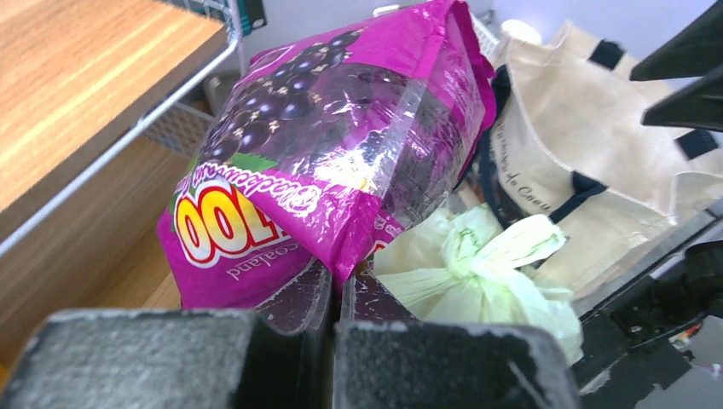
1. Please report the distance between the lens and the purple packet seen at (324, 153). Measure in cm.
approx. 11.8 cm
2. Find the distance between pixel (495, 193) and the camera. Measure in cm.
approx. 49.3 cm
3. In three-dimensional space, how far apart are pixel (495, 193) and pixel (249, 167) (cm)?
approx. 42.9 cm
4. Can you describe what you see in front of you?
A shiny purple packet with pictures of dark berries and large yellow lettering is in the middle of my view, at the tips of my gripper. Behind it are a knotted pale green plastic bag and a cream fabric bag with dark handles. On the left there is a wooden surface with a white wire rack beside it.
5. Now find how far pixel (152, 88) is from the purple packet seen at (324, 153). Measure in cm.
approx. 10.7 cm
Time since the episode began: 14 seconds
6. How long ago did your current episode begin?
14 seconds ago
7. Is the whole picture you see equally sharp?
No, the gripper parts closest to the camera are blurry while the middle of the view is clearer.
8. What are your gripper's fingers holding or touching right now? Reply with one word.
Packet
